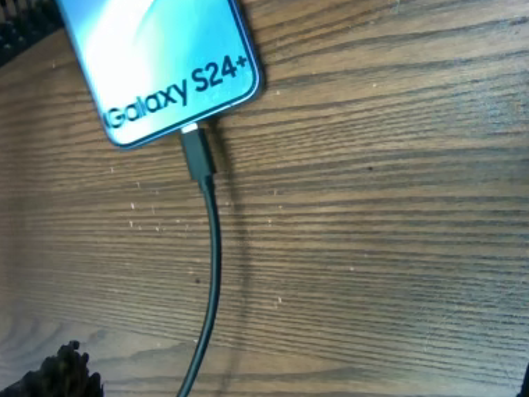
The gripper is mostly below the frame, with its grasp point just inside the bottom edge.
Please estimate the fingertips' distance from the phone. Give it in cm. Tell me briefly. Measured from the fingertips, the phone is 15.9 centimetres away.
